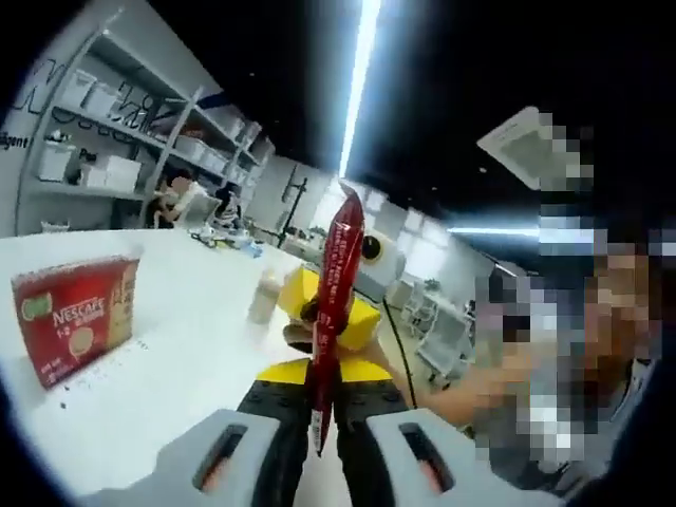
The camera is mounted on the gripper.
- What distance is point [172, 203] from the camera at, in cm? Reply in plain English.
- The distance between the lens and point [172, 203] is 169.2cm.
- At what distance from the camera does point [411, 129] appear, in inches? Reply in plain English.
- The camera sees point [411, 129] at a depth of 88.0in.
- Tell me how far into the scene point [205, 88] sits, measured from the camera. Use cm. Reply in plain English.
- The estimated depth of point [205, 88] from the camera is 214.2cm.
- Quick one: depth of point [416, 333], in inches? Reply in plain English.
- The range from the camera to point [416, 333] is 135.5in.
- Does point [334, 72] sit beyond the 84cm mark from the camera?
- Yes
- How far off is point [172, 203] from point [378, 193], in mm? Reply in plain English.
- The actual distance between point [378, 193] and point [172, 203] is close to 4462mm.
